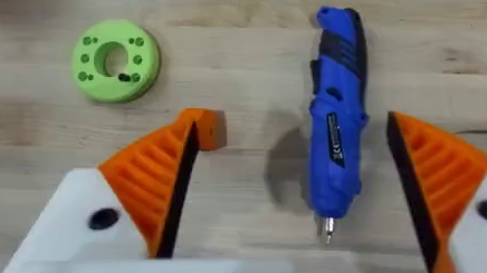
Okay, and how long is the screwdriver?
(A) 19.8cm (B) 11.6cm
A
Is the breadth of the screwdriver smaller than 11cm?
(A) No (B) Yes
B
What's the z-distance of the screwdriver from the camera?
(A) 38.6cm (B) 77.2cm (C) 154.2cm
A
